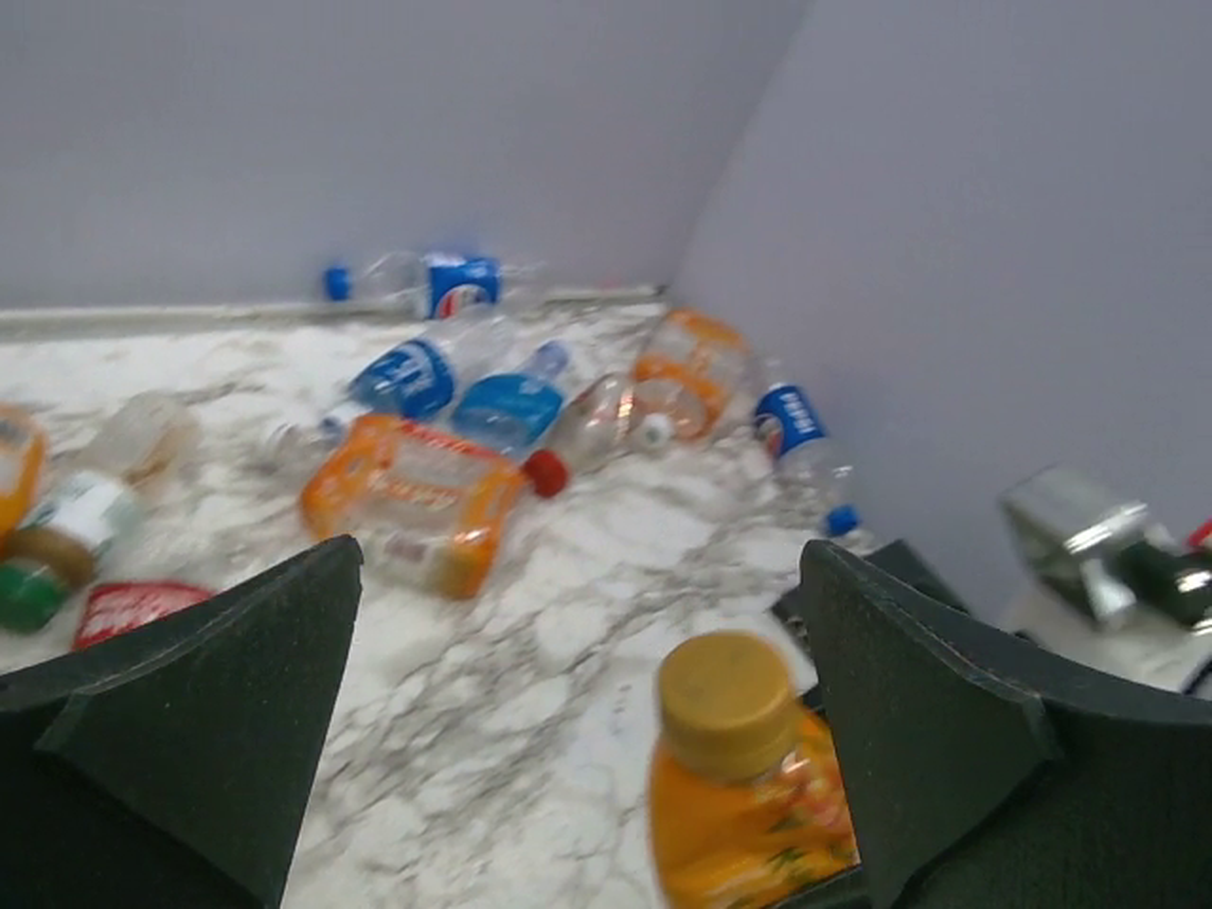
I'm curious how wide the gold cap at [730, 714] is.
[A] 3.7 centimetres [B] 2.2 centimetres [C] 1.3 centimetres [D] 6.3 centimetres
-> A
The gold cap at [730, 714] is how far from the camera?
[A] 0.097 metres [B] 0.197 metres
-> B
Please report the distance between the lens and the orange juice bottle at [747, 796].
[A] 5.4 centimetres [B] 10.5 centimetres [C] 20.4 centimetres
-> C
